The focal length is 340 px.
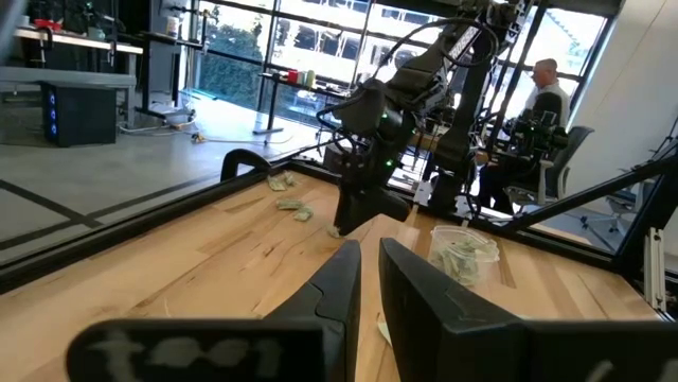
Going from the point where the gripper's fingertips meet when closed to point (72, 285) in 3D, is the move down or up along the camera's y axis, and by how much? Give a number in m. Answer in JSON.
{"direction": "down", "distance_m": 0.068}

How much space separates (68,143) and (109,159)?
46.4 centimetres

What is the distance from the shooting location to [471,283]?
497 millimetres

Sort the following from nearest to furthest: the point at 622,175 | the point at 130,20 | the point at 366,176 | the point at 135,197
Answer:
the point at 366,176, the point at 622,175, the point at 135,197, the point at 130,20

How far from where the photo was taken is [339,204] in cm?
55.1

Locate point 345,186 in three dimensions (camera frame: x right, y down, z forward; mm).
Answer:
(7, -13, 529)

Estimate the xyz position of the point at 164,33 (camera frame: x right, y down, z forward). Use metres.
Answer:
(-1.965, -1.792, 3.774)

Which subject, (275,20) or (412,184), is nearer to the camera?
(412,184)

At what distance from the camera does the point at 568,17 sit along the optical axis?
341.7 cm

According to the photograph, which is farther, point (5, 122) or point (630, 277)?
point (5, 122)

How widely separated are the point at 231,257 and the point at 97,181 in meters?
2.65

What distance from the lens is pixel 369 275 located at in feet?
1.52

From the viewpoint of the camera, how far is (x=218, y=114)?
4.52 meters

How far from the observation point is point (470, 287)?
1.630ft

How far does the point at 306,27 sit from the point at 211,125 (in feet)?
5.32

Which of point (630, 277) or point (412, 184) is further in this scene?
point (412, 184)

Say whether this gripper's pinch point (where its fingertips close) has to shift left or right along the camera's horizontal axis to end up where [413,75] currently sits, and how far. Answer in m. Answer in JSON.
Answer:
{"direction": "right", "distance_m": 0.096}

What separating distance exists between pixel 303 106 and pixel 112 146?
2.00 metres

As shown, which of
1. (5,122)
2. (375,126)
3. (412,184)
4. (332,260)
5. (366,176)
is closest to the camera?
(332,260)

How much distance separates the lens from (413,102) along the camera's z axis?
1.582 ft

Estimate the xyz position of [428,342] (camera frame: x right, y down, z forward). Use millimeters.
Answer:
(17, 28, 65)

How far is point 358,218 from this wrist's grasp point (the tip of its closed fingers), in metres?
0.42

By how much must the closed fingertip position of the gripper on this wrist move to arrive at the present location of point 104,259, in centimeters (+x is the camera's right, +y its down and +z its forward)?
(-26.9, 5.1, 26.1)

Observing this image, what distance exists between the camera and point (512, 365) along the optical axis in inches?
1.58

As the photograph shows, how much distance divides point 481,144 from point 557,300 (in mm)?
342

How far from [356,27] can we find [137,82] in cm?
249.5

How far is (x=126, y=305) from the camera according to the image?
1.043 ft
